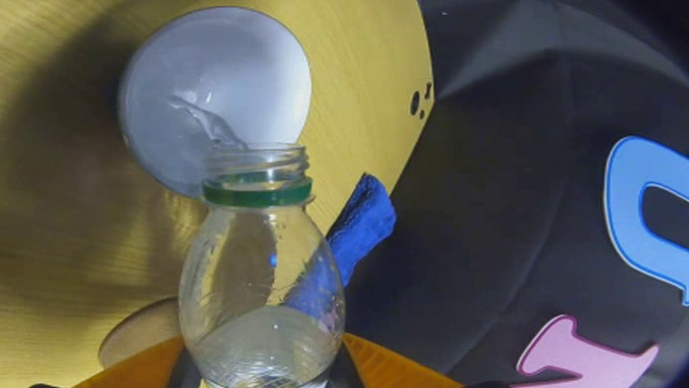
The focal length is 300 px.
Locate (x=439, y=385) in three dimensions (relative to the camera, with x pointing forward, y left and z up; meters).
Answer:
(0.085, -0.043, -0.076)

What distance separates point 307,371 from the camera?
0.314 ft

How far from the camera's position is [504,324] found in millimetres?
375

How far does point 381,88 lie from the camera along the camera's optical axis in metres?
0.36

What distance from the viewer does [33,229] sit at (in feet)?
0.23

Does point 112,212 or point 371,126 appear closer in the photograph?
point 112,212

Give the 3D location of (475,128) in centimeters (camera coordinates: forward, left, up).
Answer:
(58.0, -29.4, 16.7)

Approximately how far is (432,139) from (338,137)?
1.220 ft

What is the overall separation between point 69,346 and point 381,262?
1.582 feet

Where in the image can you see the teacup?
[214,95]

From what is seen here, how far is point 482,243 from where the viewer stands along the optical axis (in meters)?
0.46

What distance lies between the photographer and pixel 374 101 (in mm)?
353

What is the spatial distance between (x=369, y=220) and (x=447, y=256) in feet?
0.59

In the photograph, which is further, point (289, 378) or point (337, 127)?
point (337, 127)

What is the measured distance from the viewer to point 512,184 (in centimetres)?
48.9

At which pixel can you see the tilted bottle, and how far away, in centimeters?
(261,284), 8.9 centimeters

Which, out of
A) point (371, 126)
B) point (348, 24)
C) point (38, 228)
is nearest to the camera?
point (38, 228)

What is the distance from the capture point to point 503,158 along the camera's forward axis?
522 mm
